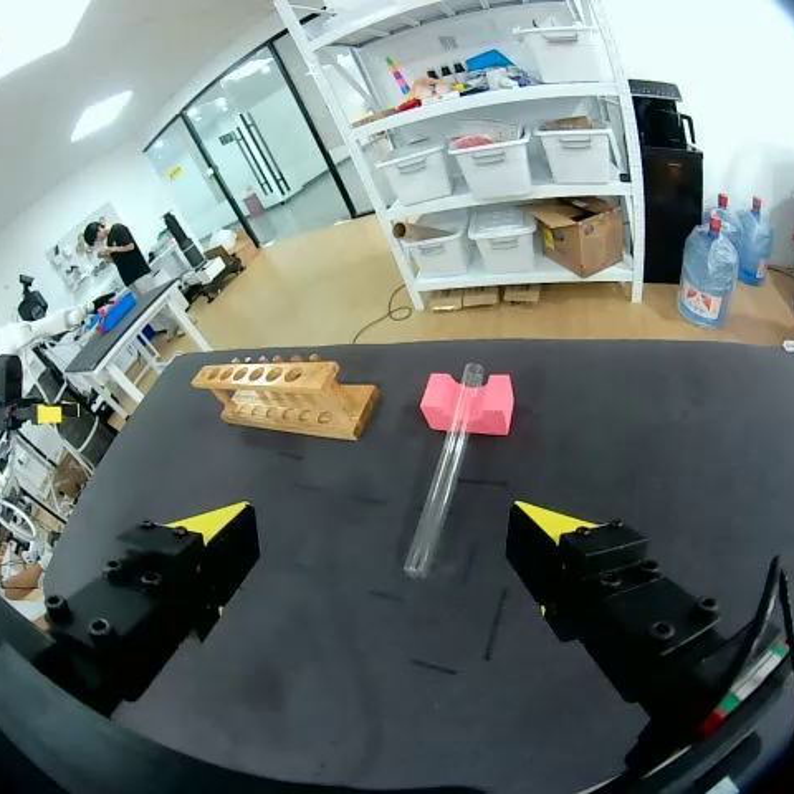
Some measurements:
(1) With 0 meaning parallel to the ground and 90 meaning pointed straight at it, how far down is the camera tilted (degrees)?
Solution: 45°
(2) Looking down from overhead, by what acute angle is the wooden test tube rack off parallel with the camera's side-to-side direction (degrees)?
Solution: 16°
